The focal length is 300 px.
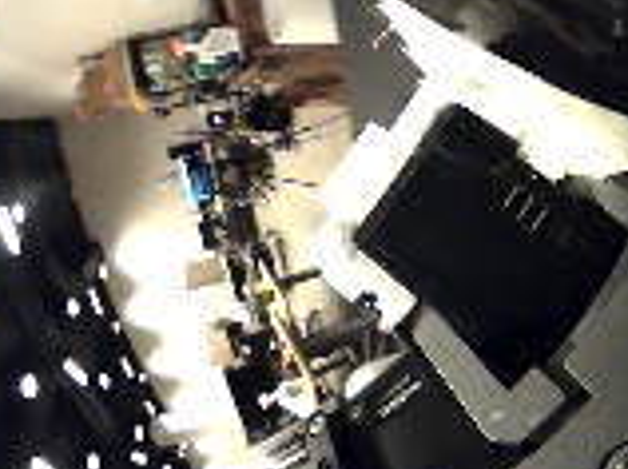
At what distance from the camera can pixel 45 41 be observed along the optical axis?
1125 mm

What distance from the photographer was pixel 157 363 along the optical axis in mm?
5987

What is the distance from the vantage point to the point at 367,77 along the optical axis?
579 mm

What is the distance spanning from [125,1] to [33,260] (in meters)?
4.269

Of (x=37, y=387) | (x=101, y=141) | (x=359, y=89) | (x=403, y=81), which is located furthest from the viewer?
(x=101, y=141)

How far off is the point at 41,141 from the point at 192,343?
5.112 meters

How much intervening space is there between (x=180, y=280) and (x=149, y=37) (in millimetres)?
4967

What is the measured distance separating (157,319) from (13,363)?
334.3cm

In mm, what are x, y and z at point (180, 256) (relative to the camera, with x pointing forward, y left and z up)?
(5610, 2603, -509)

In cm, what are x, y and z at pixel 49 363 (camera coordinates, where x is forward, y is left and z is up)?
(317.1, 362.8, -211.9)

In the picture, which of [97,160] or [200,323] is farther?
[200,323]

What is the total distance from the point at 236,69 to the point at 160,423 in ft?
25.207

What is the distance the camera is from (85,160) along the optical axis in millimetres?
4618

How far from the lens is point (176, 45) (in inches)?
39.85

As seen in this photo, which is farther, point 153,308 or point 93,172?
point 153,308

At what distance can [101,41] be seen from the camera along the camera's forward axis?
1473 millimetres

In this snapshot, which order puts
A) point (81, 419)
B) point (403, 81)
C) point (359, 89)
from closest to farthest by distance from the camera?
point (403, 81)
point (359, 89)
point (81, 419)

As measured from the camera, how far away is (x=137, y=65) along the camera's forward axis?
1655 millimetres

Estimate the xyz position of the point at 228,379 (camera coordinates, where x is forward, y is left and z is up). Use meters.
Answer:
(2.082, 0.583, -1.091)

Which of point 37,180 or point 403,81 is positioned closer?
point 403,81

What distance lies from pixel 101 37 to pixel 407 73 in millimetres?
2122

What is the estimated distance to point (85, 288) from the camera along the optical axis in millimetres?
4645

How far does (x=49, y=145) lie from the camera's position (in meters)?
4.050
